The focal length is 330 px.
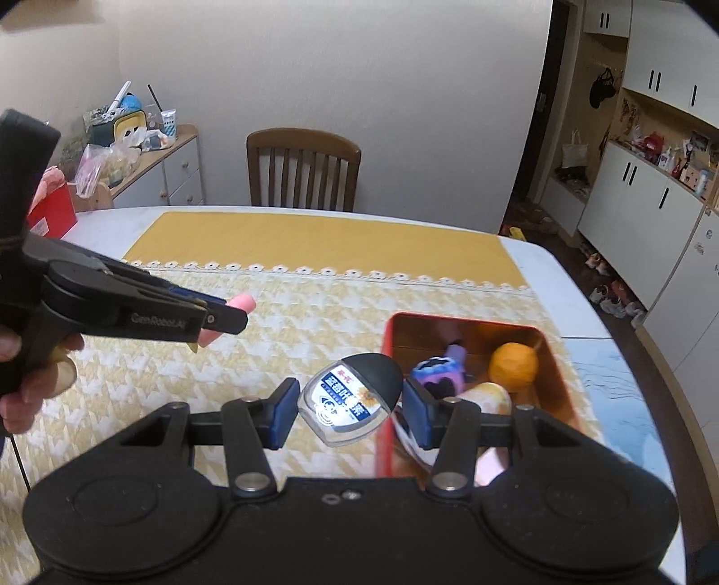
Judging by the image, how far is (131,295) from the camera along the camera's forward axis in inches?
4.16

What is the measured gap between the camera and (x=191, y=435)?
0.081 meters

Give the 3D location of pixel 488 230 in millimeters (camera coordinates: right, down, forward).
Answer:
(611, -348, 1396)

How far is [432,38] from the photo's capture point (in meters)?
0.867

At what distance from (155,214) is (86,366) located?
0.391m

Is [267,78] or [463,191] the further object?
[463,191]

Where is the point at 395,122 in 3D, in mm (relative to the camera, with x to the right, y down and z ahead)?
(155, -679, 1089)

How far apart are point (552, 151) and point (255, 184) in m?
2.656

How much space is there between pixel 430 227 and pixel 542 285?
0.236 m

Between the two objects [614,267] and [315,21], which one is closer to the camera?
[315,21]

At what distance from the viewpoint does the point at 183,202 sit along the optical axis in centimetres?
103.9

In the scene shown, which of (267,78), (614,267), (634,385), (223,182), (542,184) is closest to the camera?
(634,385)

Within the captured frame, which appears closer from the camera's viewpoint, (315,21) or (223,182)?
(315,21)

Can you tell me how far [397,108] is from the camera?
3.458 feet

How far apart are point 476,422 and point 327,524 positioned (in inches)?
2.00

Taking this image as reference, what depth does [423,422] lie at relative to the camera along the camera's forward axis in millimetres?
103

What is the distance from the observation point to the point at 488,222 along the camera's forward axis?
137.2 centimetres

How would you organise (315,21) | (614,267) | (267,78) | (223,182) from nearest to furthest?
1. (315,21)
2. (267,78)
3. (223,182)
4. (614,267)

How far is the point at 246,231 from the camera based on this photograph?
0.547 metres

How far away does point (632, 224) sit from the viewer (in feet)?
5.254

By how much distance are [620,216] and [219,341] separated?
251.4 centimetres

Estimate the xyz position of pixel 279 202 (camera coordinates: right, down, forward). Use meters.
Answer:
(-0.291, -0.415, 1.257)

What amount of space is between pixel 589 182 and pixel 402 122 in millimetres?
2304
